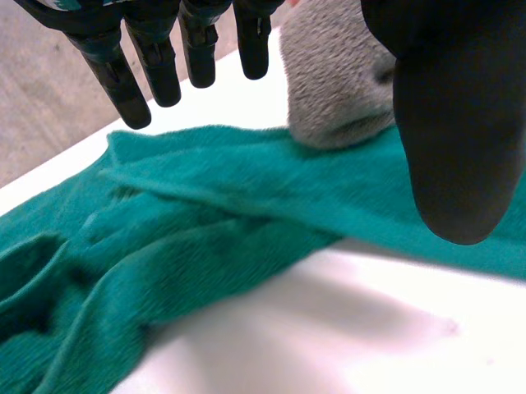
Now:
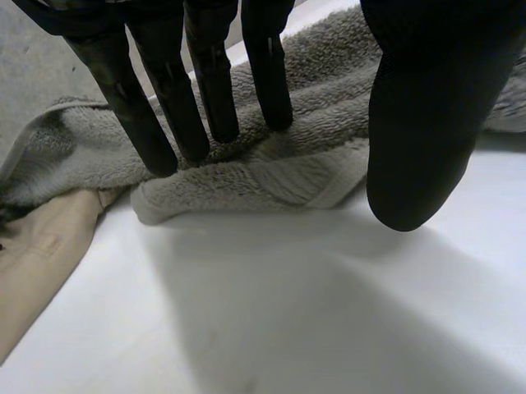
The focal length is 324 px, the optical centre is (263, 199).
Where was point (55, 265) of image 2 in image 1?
out of view
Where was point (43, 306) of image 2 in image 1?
out of view
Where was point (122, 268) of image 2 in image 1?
out of view
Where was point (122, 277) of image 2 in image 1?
out of view
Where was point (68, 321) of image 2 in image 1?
out of view
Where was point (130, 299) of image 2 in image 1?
out of view
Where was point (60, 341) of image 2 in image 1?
out of view
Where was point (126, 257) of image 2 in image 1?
out of view
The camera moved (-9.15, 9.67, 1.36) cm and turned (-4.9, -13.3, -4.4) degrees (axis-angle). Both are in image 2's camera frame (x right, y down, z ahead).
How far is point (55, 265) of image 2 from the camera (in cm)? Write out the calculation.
Match in image 1: out of view, so can't triangulate
Depth ≈ 19.6 cm
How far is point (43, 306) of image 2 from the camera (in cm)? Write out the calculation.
Match in image 1: out of view, so can't triangulate
Depth ≈ 18.5 cm
